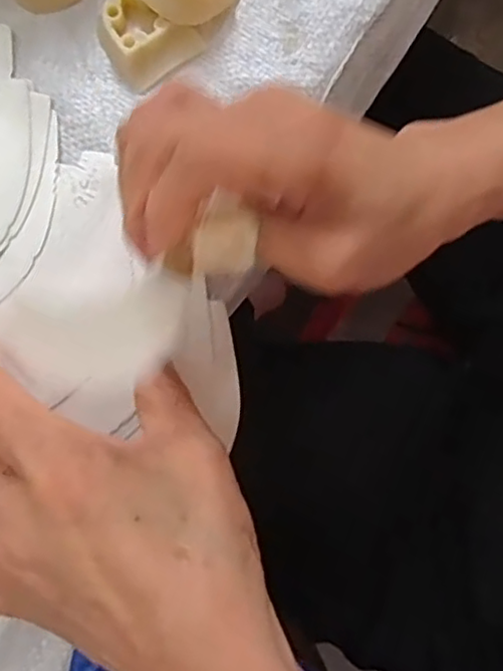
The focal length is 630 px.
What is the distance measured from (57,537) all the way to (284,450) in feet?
0.777

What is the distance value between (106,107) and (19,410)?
0.143m

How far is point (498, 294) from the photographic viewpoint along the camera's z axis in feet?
1.213

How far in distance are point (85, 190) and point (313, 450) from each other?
23.0 centimetres

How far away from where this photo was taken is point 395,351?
38.5 cm

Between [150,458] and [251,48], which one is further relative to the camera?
[251,48]

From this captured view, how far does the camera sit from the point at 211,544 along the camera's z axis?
20.4 centimetres

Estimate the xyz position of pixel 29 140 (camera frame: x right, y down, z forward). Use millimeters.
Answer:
(-97, -85, 260)

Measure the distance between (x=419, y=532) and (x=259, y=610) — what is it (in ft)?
0.725

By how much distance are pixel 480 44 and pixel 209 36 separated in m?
0.925

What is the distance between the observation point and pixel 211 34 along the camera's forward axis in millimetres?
269

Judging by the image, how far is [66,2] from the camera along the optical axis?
0.269m

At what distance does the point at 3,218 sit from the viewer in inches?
10.06

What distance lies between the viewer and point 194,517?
205 millimetres

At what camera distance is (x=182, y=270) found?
19.1 centimetres

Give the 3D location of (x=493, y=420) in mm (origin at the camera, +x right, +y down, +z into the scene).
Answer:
(134, 43, 375)

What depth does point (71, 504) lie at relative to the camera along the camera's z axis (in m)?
0.188

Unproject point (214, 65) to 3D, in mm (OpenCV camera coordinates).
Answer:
(-17, -123, 270)

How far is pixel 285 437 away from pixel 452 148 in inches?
9.43
